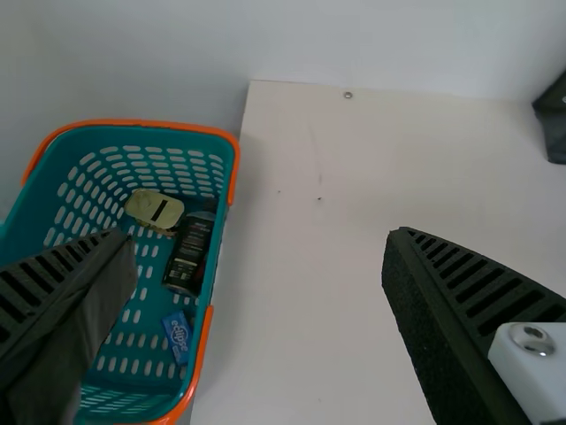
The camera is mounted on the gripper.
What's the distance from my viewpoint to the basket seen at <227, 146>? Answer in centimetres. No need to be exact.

48cm

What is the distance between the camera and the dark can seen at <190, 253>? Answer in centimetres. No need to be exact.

53cm

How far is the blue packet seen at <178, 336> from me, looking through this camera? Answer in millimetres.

520mm

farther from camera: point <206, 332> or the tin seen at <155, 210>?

The tin seen at <155, 210>

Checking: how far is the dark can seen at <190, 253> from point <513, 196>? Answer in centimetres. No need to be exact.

49cm

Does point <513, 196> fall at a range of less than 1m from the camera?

Yes

